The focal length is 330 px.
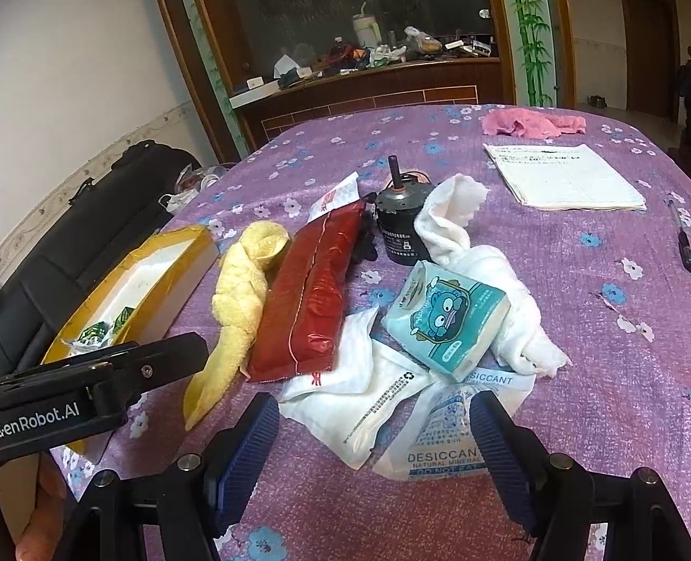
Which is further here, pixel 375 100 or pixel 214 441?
pixel 375 100

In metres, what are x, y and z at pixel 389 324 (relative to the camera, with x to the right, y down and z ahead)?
(0.028, 0.028, 0.207)

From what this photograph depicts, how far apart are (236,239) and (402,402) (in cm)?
29.3

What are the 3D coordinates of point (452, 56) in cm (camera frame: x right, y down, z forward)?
(36.9, -84.4, 95.6)

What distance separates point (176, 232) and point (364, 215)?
0.257 meters

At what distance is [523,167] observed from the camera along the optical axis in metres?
0.352

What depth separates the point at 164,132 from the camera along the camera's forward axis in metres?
1.466

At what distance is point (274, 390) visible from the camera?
0.208m

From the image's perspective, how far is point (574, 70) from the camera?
78.6 cm

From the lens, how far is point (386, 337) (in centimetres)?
22.0

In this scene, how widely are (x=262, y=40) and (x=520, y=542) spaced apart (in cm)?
178.6

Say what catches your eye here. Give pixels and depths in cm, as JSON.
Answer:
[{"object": "desiccant bags", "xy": [437, 434], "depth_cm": 13.3}, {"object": "yellow towel", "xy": [241, 292], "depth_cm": 24.4}]

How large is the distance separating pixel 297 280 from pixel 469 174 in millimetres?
259

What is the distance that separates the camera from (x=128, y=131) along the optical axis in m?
1.269

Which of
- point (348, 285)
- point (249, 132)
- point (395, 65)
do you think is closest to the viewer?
point (348, 285)

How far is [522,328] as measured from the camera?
161mm

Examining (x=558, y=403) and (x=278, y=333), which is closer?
(x=558, y=403)

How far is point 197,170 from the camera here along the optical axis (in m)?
1.231
